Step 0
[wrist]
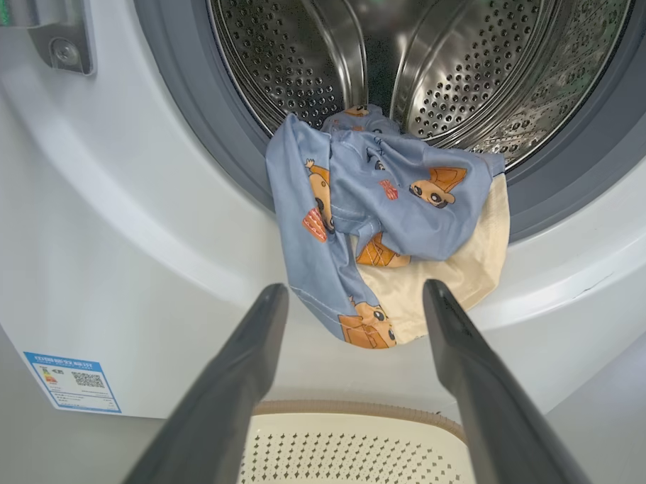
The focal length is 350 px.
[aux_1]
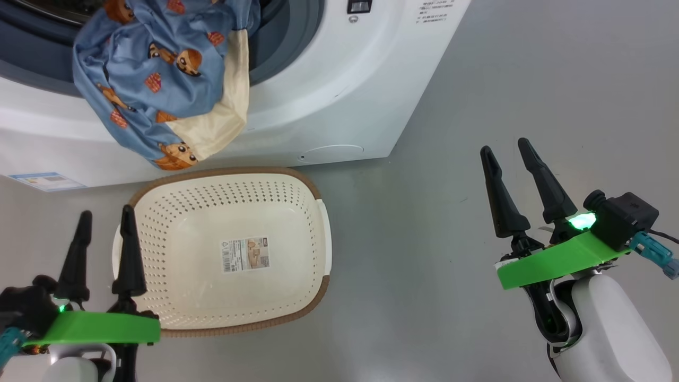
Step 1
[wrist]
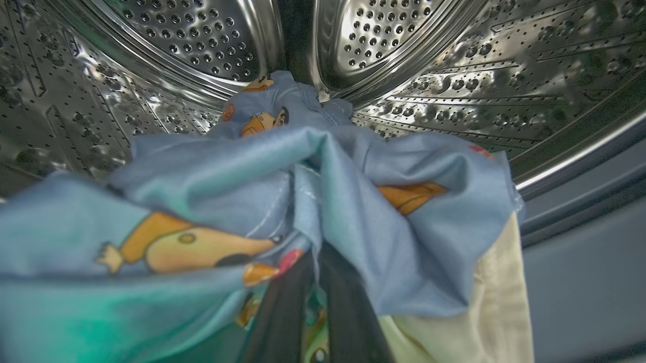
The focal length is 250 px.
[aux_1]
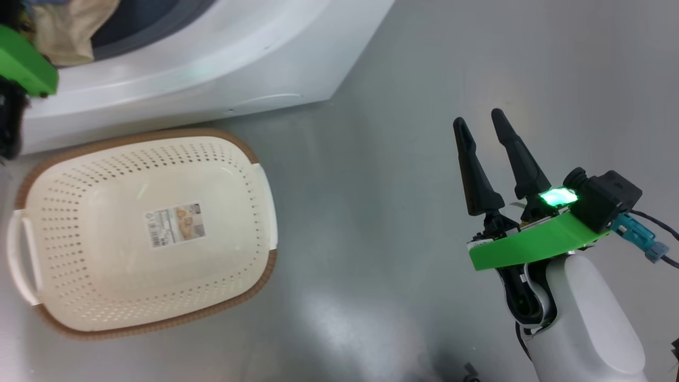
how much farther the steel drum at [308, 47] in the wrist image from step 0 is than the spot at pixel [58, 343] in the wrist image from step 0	15 cm
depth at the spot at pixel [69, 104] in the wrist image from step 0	20 cm
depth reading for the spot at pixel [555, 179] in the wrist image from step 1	12 cm
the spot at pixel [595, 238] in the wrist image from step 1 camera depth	10 cm
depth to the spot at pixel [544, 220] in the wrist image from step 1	12 cm
